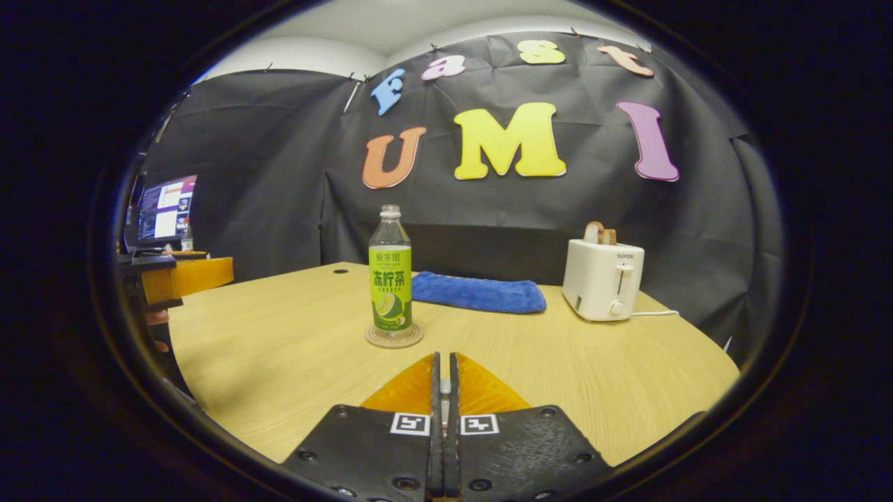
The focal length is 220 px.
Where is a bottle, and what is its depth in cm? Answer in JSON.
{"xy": [388, 242], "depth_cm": 27.8}
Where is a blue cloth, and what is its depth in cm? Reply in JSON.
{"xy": [488, 295], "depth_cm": 49.4}
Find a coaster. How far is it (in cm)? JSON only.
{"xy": [382, 342], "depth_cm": 28.3}
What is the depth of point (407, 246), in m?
0.292
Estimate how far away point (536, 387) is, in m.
0.192
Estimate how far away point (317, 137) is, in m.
0.871
